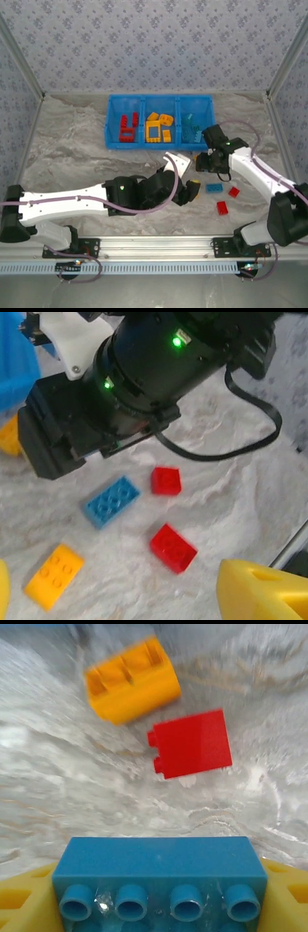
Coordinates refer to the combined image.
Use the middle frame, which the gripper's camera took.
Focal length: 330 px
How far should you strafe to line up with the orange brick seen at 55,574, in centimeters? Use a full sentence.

Relative to the jaws, the side-to-side position of the orange brick seen at 55,574 is 5.5 cm left.

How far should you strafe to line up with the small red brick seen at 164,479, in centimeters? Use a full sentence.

Relative to the jaws, the side-to-side position of the small red brick seen at 164,479 is 6.5 cm right.

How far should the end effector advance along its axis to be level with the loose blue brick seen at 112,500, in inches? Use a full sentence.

The approach depth from the fingertips to the loose blue brick seen at 112,500 is about 9.9 in.

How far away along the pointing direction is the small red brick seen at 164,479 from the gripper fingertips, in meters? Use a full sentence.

Only counting the approach direction, the small red brick seen at 164,479 is forward of the fingertip plane by 0.284 m.

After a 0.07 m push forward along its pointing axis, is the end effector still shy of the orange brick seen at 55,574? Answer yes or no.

yes

